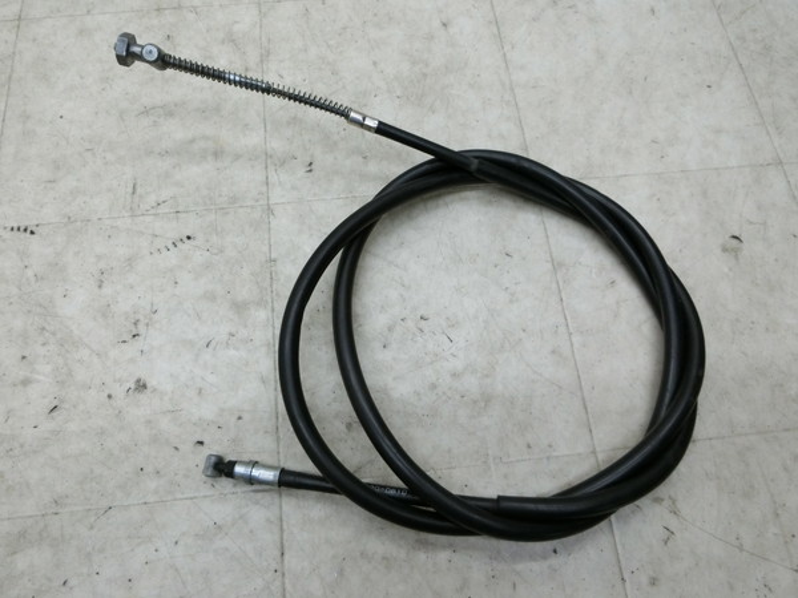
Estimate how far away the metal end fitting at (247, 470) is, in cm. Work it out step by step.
Endpoints: (203, 464), (280, 478)
Actual size ≈ 3.5 cm
Apparent size = √((280 − 203)² + (478 − 464)²) = 78 px
Focal length ≈ 580 px
Distance from the camera = focal length × actual size ÷ apparent size = 580 × 3.5 ÷ 78 = 26.0 cm
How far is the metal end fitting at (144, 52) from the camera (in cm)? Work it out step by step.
Endpoints: (113, 48), (165, 53)
Actual size ≈ 2.7 cm
Apparent size = √((165 − 113)² + (53 − 48)²) = 52 px
Distance from the camera = focal length × actual size ÷ apparent size = 580 × 2.7 ÷ 52 = 30.1 cm
